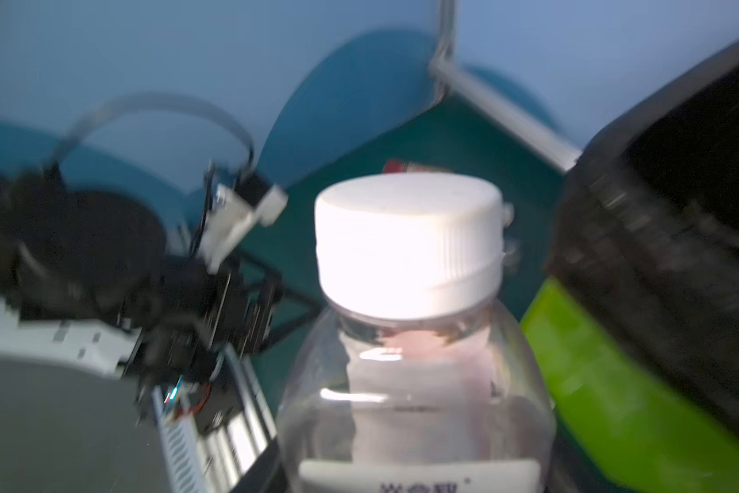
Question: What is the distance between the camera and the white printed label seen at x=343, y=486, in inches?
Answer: 2.1

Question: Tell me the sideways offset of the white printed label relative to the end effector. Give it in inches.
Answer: left by 0.4

